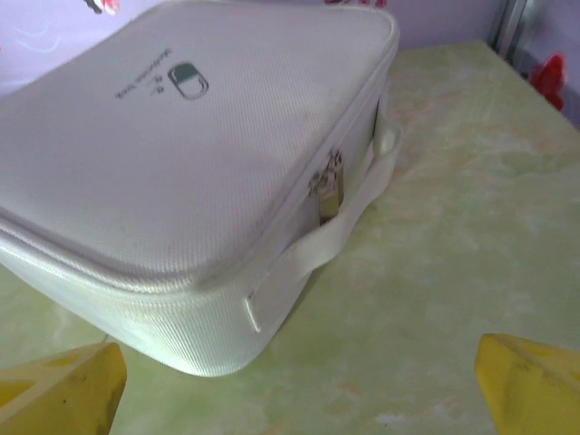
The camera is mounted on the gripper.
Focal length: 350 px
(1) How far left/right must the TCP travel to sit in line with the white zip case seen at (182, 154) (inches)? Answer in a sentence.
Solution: Measured sideways from the fingers, the position of the white zip case seen at (182, 154) is 2.1 in left.
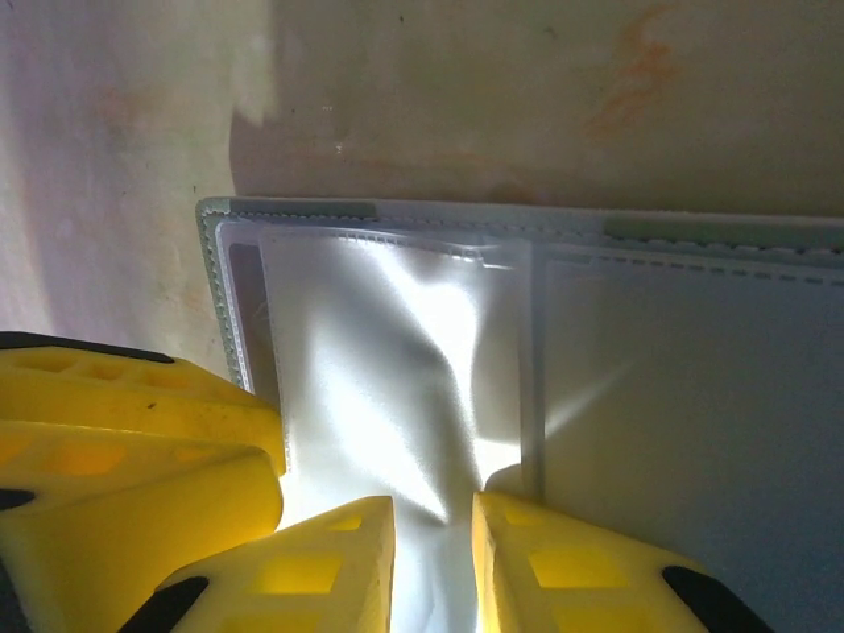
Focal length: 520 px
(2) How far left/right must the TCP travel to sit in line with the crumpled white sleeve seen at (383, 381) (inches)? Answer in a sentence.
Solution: Measured sideways from the fingers, the position of the crumpled white sleeve seen at (383, 381) is 0.4 in left.
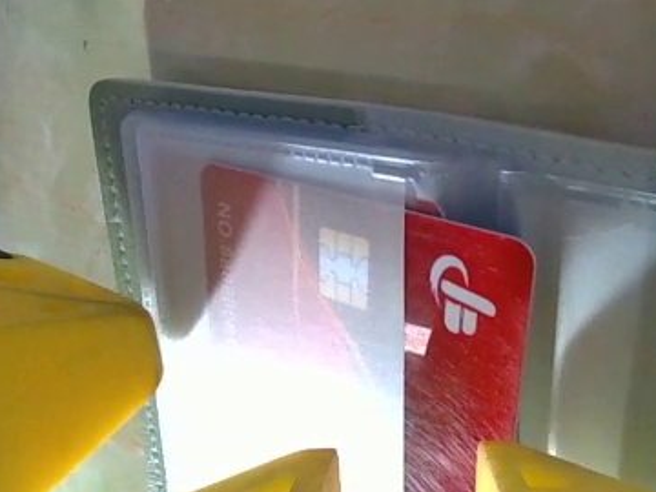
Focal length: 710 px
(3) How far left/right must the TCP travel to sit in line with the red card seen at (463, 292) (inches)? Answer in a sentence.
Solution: Measured sideways from the fingers, the position of the red card seen at (463, 292) is 0.3 in right.
